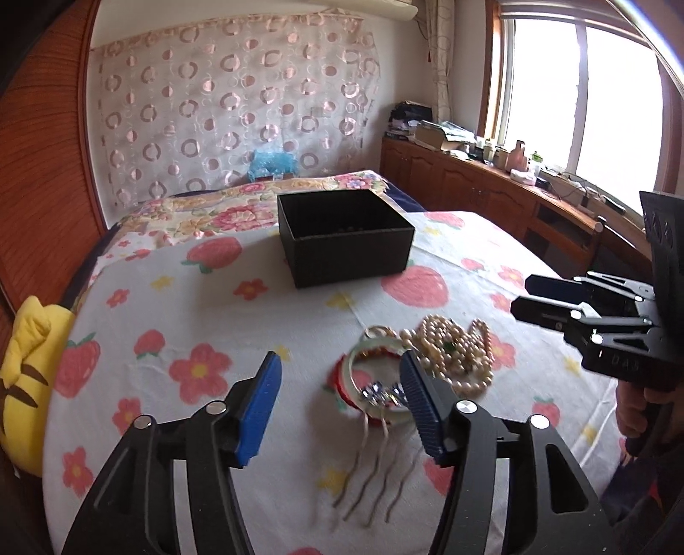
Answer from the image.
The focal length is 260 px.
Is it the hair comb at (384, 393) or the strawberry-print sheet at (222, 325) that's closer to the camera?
hair comb
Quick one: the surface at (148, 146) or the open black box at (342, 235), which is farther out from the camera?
surface at (148, 146)
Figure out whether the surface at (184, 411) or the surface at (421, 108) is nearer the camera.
surface at (184, 411)
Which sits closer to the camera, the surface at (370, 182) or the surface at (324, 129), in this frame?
surface at (370, 182)
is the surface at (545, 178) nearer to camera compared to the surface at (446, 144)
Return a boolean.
true
